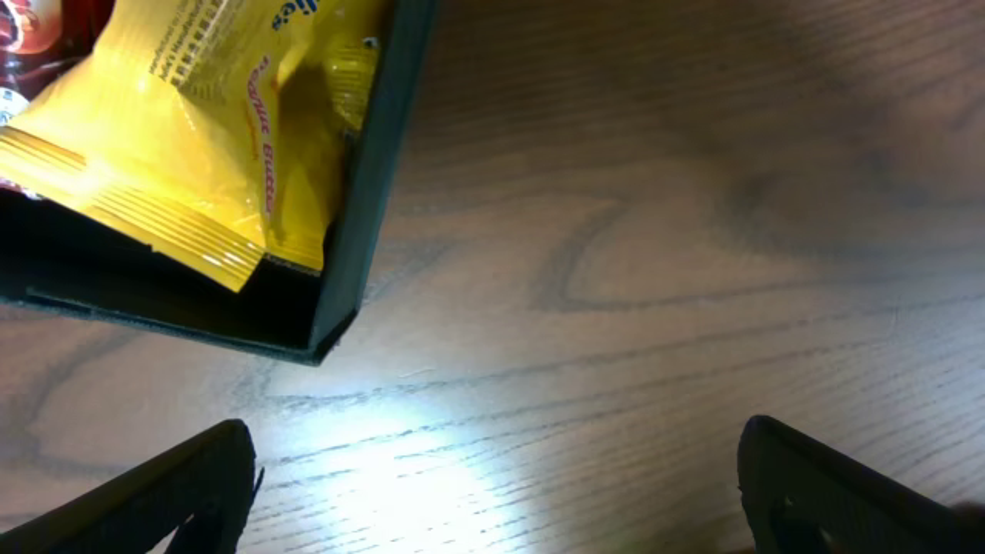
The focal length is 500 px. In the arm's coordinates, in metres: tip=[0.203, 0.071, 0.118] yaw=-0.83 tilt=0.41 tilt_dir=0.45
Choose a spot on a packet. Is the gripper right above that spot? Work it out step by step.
Packet: at (179, 139)
Where the gripper would land: (452, 340)
Gap right in the image ≈ -0.068 m
Gap up in the image ≈ 0.064 m
Image right, in the arm's axes = (cos(yaw), sin(yaw)) = (cos(-0.83), sin(-0.83)) = (0.675, -0.738)
Image up, in the arm's axes = (-sin(yaw), cos(yaw)) = (0.738, 0.675)
Move = gap right * image right + gap up * image up = -0.068 * (0.675, -0.738) + 0.064 * (0.738, 0.675) = (0.001, 0.093) m
Target = tip + move = (0.203, 0.071) + (0.001, 0.093) = (0.204, 0.164) m
Length of the move = sqrt(0.001^2 + 0.093^2) = 0.093 m
Lined up (within 0.02 m)? 0.093 >= 0.02, so no
